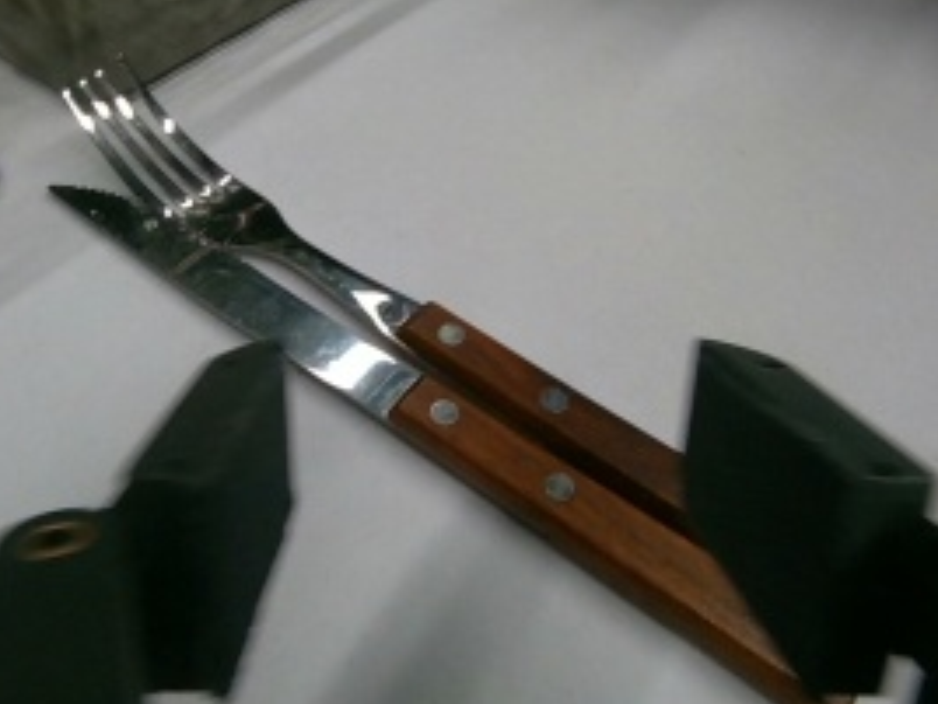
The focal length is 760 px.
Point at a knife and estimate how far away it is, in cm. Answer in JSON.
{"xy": [628, 548], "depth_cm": 14.3}
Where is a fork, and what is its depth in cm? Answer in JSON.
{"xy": [194, 197], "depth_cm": 19.5}
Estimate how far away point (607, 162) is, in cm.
23.2
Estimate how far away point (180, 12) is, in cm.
21.6
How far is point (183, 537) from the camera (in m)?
0.07
